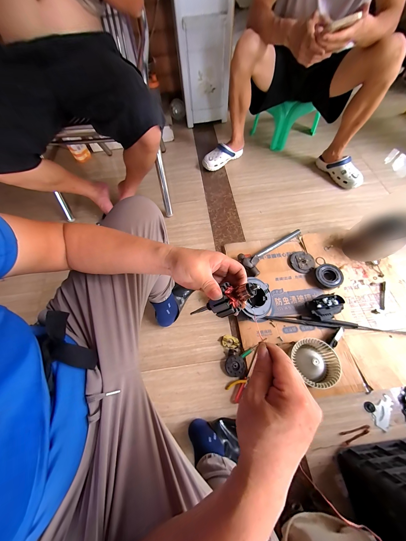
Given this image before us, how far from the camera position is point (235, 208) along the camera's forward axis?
1035mm

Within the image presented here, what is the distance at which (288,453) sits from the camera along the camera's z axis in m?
0.174

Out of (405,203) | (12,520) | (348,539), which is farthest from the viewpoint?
(405,203)

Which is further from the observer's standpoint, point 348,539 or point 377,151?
point 377,151

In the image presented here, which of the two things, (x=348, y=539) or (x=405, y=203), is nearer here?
(x=348, y=539)

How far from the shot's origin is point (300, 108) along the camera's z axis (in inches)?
43.58

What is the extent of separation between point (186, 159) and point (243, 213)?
1.861 feet

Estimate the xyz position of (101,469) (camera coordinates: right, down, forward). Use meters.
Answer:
(-0.151, 0.296, 0.284)

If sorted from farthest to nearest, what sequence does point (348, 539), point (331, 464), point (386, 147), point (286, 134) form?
point (386, 147) > point (286, 134) > point (331, 464) > point (348, 539)

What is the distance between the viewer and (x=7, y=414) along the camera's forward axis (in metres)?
0.196

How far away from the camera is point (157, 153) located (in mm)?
728

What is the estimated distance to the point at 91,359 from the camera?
33.1cm

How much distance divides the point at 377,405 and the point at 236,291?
0.745m

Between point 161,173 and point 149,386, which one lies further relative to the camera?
point 161,173

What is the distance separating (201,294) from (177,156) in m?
0.987

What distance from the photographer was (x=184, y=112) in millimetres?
1393

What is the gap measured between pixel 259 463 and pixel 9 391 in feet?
0.872

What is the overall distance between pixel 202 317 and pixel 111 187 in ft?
3.086

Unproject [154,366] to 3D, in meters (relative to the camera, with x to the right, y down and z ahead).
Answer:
(-0.180, 0.356, 0.710)

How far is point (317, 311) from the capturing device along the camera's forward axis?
706 mm

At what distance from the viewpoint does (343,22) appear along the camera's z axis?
1.811 feet

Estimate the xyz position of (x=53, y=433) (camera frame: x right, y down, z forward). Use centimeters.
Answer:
(-20.7, 22.6, 26.5)

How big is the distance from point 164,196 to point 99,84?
44.5 centimetres
